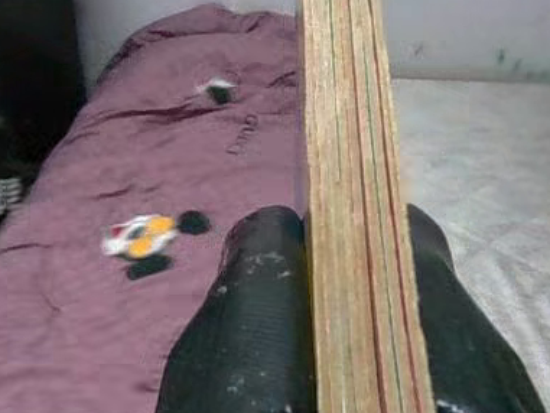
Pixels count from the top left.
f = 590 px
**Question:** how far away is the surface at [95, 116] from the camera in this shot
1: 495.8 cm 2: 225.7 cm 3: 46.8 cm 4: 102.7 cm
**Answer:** 4

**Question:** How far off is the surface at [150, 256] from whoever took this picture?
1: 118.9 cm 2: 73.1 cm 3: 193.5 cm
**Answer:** 2

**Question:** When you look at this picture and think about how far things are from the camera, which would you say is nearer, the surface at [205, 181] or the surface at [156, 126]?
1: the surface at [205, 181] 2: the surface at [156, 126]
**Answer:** 1

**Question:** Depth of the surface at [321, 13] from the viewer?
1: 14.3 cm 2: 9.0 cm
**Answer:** 2

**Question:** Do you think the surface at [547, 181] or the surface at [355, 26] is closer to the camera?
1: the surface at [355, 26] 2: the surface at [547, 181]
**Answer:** 1

